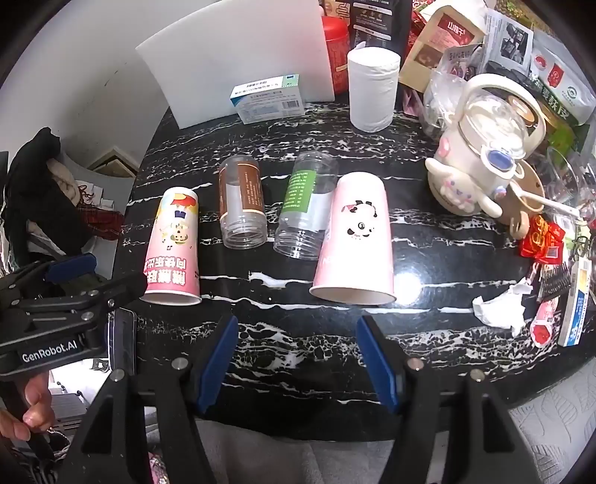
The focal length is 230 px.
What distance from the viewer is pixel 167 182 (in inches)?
15.49

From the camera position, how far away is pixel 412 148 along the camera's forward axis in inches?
12.04

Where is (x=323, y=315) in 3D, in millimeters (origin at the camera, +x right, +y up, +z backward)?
(33, -72, -275)

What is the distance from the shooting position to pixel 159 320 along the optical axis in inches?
12.62

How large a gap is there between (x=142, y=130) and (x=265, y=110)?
65.6cm

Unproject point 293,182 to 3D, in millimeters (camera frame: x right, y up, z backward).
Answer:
(-3, 89, -264)

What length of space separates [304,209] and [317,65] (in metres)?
0.272

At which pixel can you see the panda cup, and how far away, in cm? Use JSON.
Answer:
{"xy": [356, 242], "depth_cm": 20.9}

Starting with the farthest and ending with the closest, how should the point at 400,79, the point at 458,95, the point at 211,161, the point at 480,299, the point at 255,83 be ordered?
1. the point at 211,161
2. the point at 255,83
3. the point at 400,79
4. the point at 480,299
5. the point at 458,95

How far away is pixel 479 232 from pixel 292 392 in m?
0.343

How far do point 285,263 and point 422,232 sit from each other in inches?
7.46

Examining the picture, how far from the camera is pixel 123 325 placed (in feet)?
1.072

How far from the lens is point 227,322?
0.337 feet

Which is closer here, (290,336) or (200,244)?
(290,336)

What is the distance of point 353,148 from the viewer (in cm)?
32.5

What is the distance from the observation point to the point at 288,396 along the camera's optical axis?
25.7 cm

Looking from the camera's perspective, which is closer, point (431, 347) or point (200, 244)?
point (431, 347)

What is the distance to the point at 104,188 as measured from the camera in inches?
28.63
